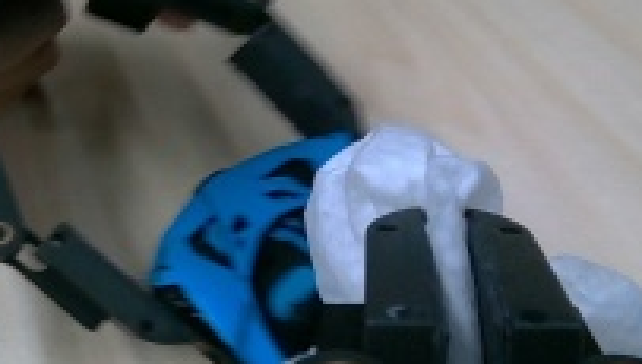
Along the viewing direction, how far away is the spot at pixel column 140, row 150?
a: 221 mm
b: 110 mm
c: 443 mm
a
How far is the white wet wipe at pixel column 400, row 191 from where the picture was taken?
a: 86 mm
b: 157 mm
a
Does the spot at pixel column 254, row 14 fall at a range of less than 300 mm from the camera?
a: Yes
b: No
a
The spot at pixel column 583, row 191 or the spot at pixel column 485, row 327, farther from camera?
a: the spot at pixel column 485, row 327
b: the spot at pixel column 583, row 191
b
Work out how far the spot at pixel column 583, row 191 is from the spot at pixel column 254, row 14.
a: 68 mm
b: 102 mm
b
